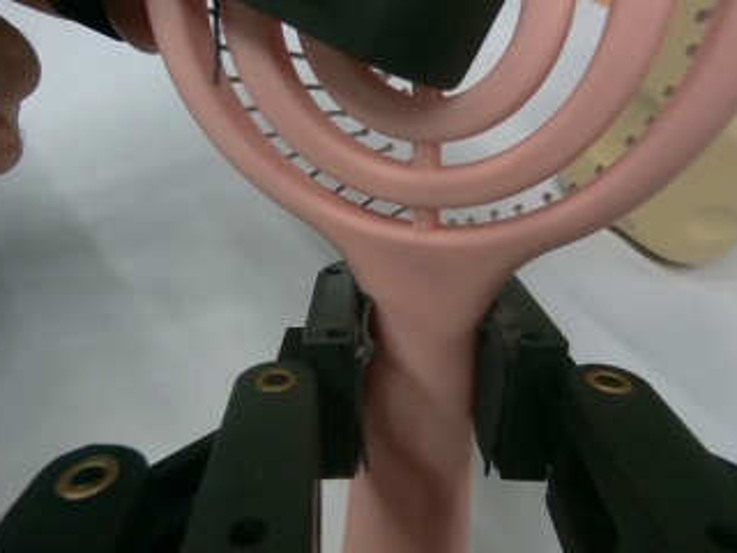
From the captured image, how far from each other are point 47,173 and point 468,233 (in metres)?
0.26

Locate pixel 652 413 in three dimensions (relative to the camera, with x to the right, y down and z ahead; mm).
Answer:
(37, 18, 65)

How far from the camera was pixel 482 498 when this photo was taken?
0.17m

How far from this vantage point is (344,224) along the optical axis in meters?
0.08

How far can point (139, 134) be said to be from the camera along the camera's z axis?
0.27 metres

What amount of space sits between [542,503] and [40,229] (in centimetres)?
24.4

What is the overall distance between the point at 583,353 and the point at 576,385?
0.460 feet

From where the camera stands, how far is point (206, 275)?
219mm

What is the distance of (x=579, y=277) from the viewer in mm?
218

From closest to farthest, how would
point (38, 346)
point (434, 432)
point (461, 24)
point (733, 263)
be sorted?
point (461, 24) < point (434, 432) < point (38, 346) < point (733, 263)

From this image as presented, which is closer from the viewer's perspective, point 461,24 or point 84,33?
point 461,24

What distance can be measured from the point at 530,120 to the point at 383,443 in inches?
9.39

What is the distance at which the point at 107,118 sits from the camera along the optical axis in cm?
27.8

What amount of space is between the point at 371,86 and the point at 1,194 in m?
0.26

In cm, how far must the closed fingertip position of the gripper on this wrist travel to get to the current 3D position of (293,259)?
12.0

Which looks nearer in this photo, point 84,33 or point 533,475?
point 533,475

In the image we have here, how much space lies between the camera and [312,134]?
0.223ft

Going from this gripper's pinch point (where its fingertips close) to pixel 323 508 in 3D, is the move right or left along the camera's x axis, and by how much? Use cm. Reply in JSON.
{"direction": "left", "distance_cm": 2.3}

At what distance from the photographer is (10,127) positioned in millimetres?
126

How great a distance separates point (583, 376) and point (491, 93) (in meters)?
0.04

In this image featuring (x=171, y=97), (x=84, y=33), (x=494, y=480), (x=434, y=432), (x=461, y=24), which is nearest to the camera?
(x=461, y=24)

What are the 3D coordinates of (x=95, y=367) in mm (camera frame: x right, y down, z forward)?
(-107, 36, 194)

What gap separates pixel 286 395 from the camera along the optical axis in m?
0.07

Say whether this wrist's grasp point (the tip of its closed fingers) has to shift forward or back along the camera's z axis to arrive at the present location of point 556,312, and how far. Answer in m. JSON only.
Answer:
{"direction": "forward", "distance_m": 0.096}

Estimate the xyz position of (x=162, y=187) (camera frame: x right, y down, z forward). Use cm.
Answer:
(-10.3, -4.4, 24.8)

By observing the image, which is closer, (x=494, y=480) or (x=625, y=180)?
(x=625, y=180)

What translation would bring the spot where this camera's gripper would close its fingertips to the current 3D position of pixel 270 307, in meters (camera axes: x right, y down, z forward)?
(-0.049, 0.005, 0.097)
